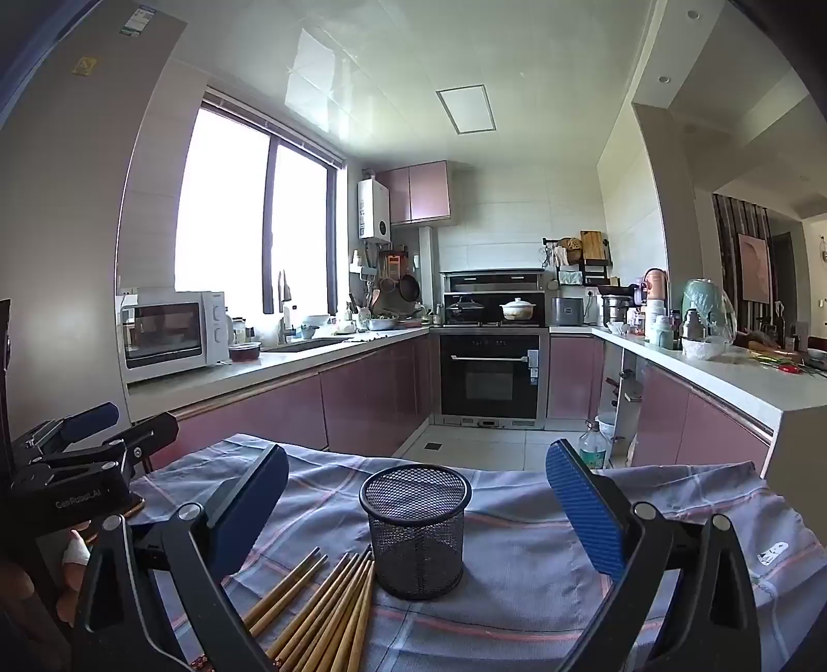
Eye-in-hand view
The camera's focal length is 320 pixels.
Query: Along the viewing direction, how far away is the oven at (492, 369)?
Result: I'd say 233.5 centimetres.
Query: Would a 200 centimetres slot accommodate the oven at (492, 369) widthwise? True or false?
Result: true
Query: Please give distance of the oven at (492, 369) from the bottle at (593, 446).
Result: approx 101.9 centimetres
